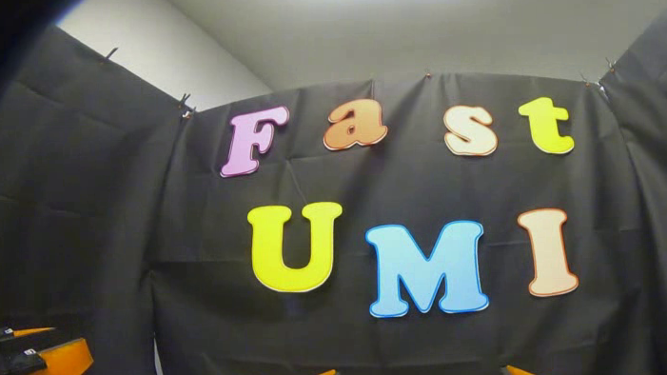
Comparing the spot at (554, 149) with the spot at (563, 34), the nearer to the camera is the spot at (554, 149).
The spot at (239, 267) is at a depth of 982 millimetres.
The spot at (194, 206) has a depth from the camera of 1123 millimetres.
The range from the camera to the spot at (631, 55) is 669 millimetres.
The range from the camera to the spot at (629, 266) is 568 millimetres.
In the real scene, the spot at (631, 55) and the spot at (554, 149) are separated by 640 millimetres, point to point.
